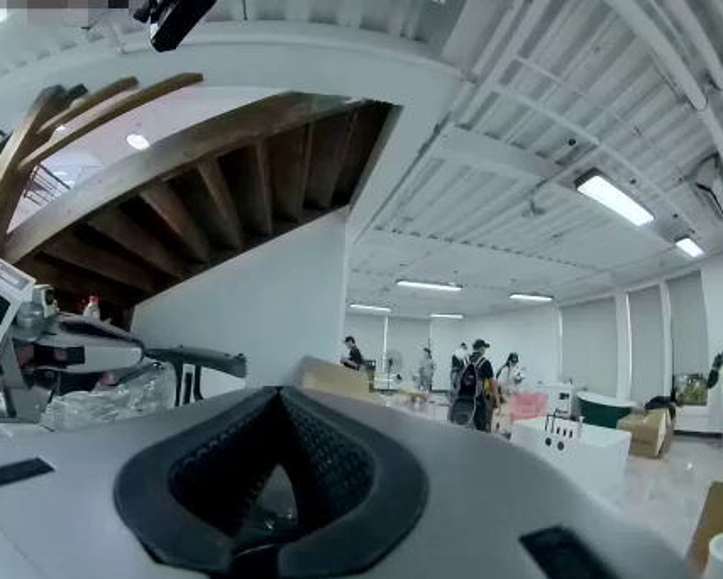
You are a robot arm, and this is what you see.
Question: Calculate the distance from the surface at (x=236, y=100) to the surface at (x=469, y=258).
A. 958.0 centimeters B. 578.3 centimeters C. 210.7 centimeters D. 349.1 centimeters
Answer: D. 349.1 centimeters

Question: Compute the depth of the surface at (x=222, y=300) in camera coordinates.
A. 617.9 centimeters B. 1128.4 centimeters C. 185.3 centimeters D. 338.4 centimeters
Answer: C. 185.3 centimeters

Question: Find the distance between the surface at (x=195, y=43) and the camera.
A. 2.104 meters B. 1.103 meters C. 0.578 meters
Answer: C. 0.578 meters

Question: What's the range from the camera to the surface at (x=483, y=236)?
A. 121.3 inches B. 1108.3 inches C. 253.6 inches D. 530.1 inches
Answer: A. 121.3 inches

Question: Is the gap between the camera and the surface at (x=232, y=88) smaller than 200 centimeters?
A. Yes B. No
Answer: A. Yes

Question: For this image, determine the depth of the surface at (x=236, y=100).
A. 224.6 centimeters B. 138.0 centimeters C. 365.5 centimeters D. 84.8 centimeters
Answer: D. 84.8 centimeters

